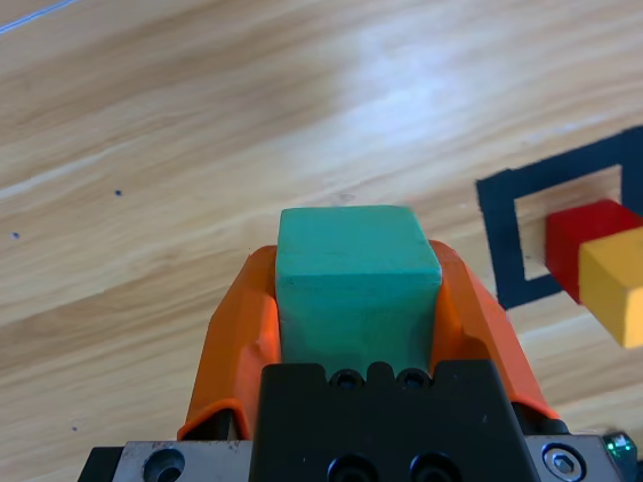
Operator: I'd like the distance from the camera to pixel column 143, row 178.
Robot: 24.1 cm
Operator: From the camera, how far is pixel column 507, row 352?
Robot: 9.3 cm
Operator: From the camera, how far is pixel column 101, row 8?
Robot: 19.9 cm
